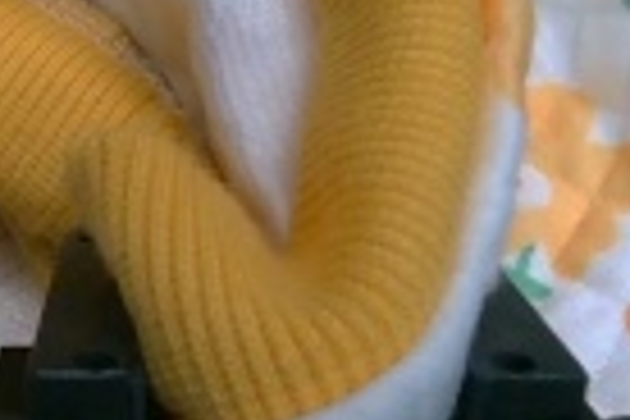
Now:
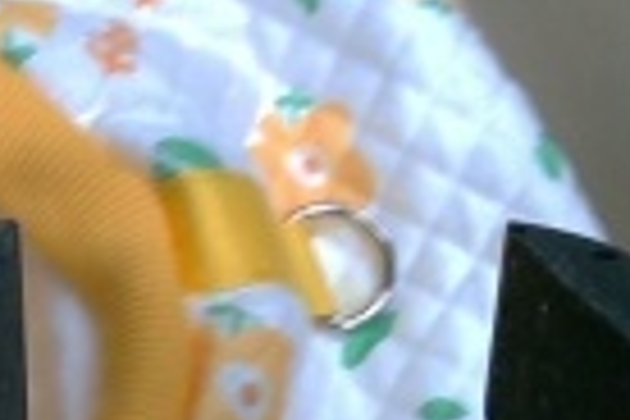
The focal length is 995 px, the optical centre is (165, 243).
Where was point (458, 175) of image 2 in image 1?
out of view
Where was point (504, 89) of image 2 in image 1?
out of view
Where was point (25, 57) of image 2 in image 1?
out of view
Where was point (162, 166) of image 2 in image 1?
out of view
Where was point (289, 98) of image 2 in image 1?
out of view
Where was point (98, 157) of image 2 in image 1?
out of view
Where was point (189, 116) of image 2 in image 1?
out of view
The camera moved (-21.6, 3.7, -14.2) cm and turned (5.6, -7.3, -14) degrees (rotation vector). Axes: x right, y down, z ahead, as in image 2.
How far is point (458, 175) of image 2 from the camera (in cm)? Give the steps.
In image 1: out of view, so can't triangulate
Depth ≈ 18.7 cm
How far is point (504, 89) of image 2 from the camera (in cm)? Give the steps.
In image 1: out of view, so can't triangulate
Depth ≈ 19.1 cm
